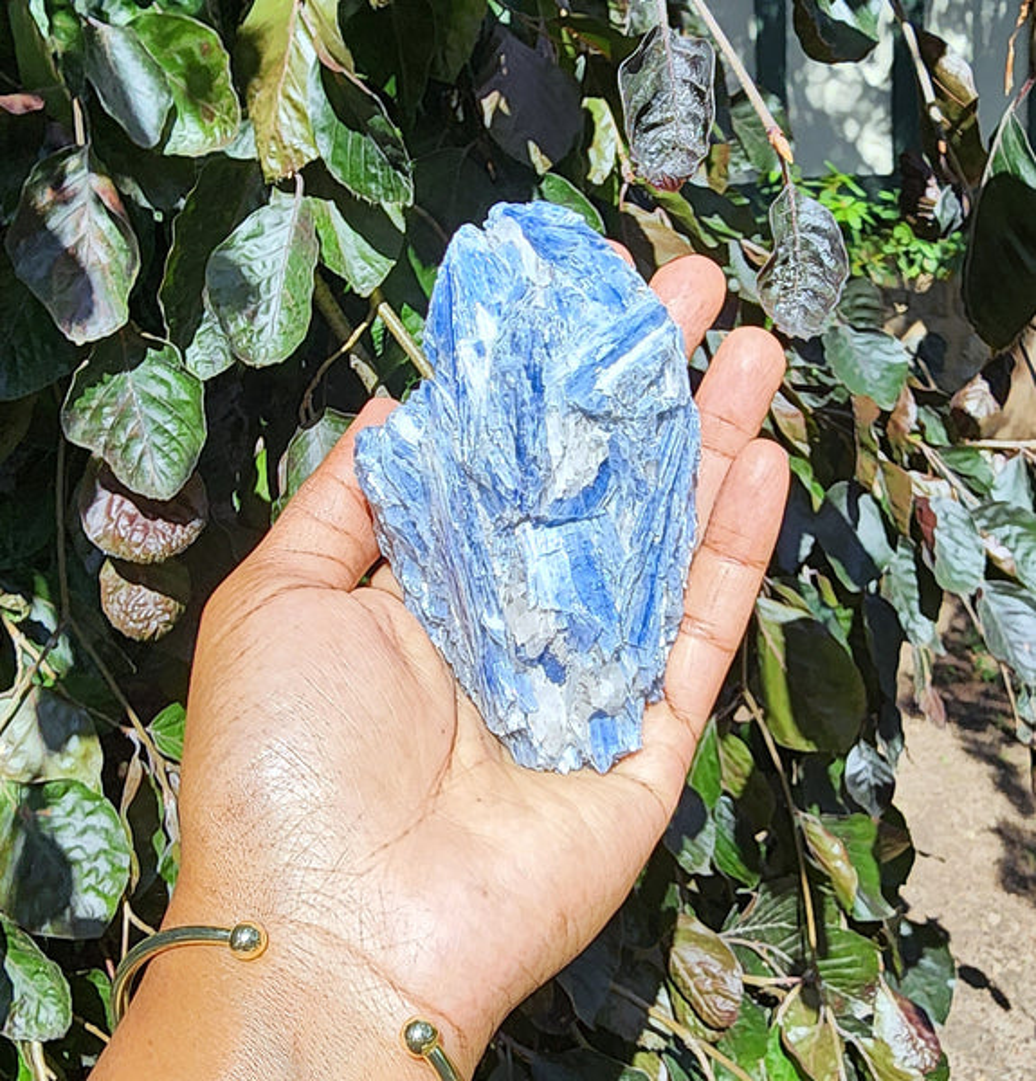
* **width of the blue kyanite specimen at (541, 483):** 59mm
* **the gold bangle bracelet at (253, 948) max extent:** 58mm
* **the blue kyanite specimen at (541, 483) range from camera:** 346mm
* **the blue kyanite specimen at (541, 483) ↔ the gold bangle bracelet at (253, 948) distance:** 94mm
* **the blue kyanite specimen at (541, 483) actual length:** 102mm
